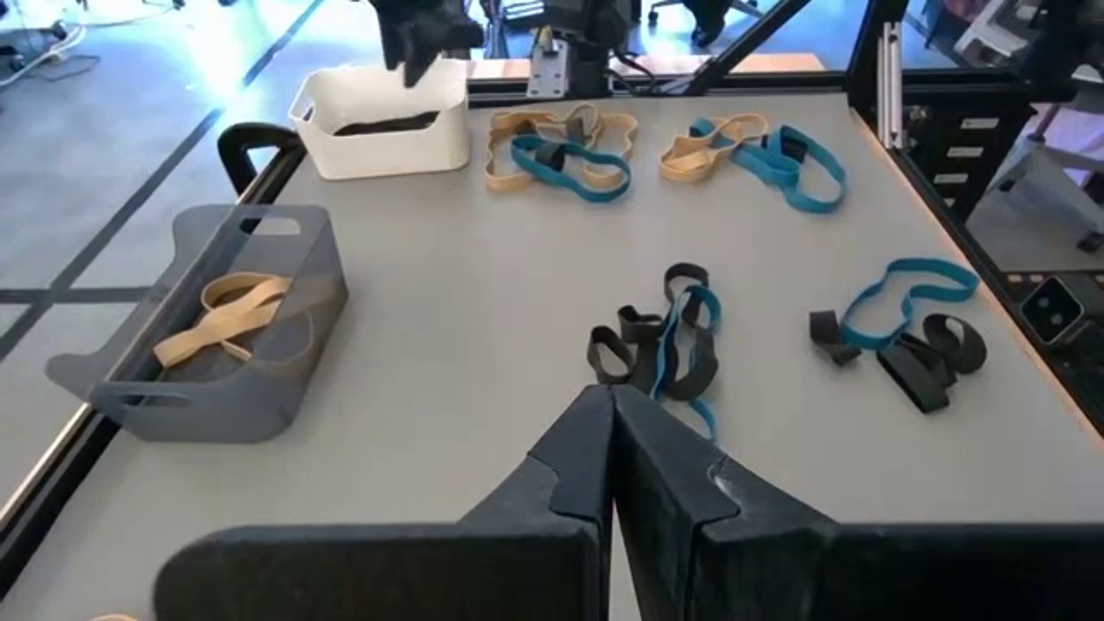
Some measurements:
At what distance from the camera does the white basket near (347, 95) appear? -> Close to 71.8 centimeters.
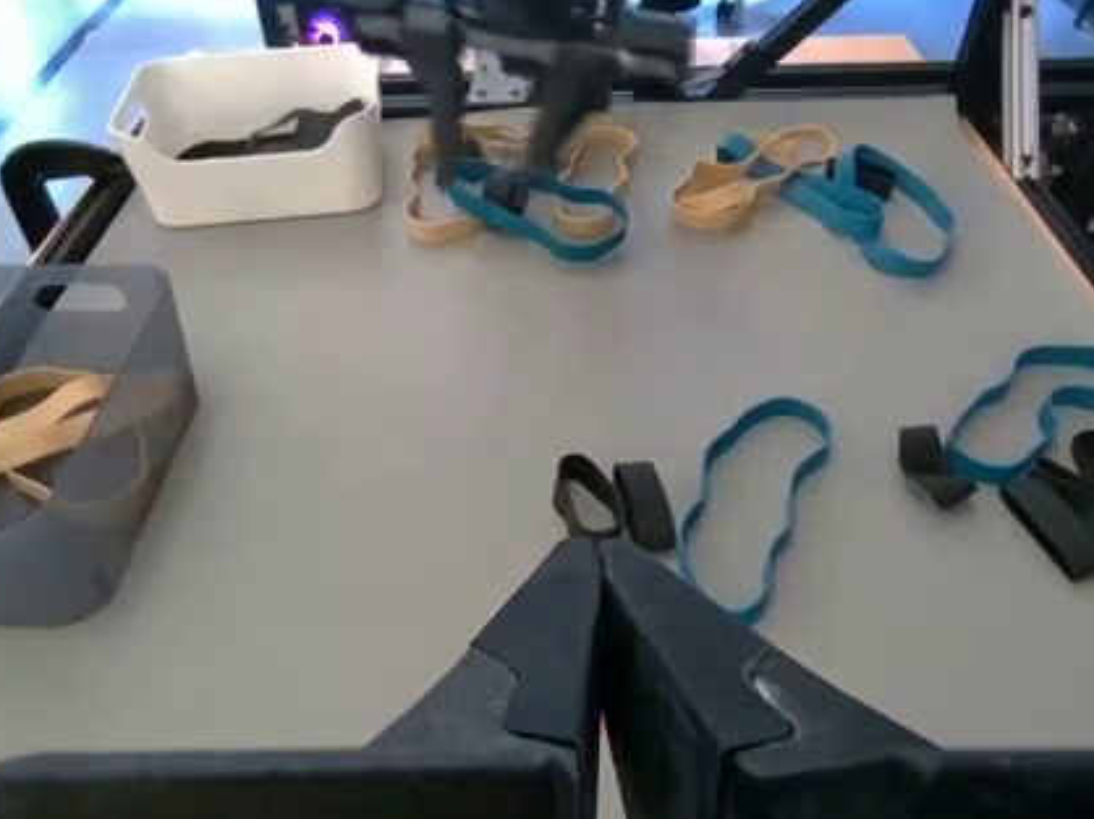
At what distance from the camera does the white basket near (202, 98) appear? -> Close to 71.8 centimeters.
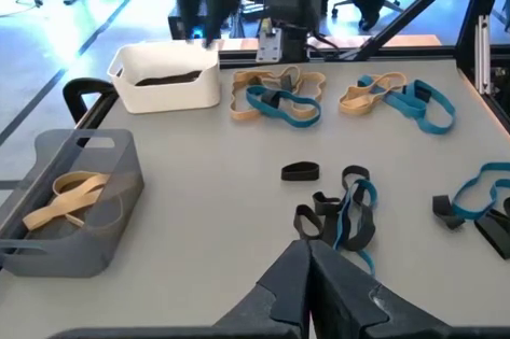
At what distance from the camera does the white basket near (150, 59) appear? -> Close to 72.2 centimeters.
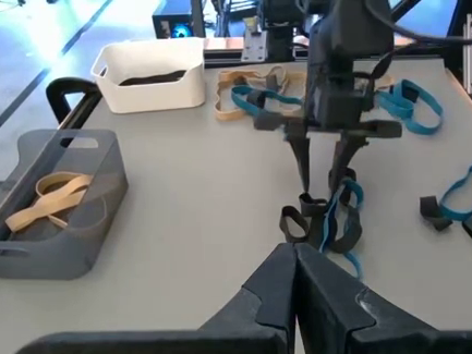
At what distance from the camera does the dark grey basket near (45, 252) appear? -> Close to 36.3 centimeters.
